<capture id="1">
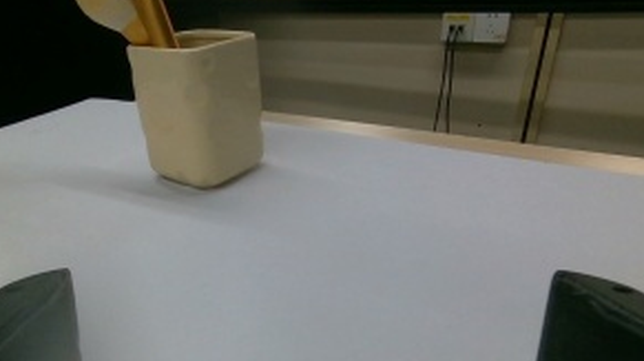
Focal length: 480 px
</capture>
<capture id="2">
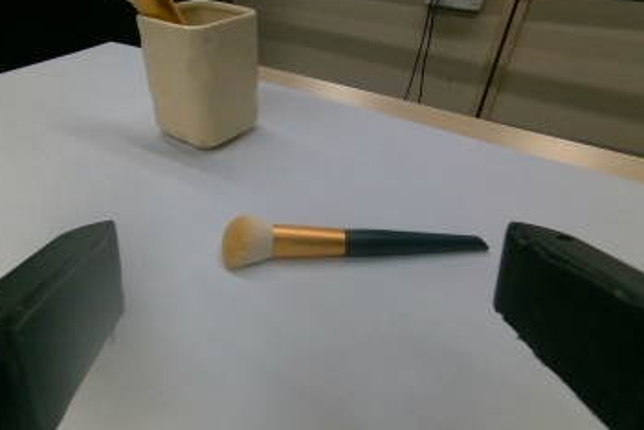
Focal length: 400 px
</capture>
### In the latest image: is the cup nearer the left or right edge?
left

